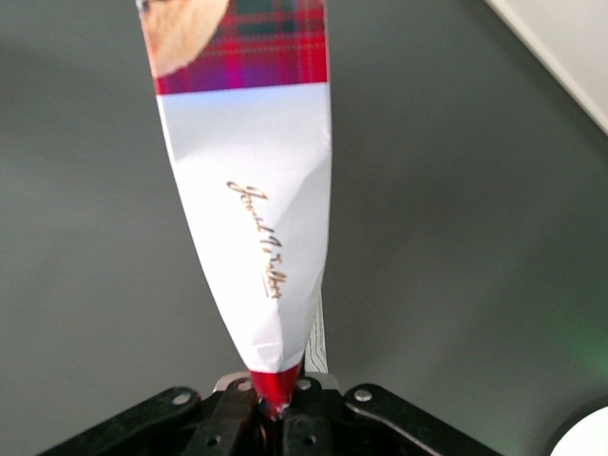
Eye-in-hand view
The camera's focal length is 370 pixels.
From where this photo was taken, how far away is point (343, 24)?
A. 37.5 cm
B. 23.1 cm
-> B
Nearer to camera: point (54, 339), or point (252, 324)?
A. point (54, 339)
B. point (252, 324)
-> B
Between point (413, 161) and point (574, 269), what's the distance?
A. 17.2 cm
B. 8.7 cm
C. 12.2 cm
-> A
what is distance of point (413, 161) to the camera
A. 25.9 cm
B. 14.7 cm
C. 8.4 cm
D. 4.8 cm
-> A
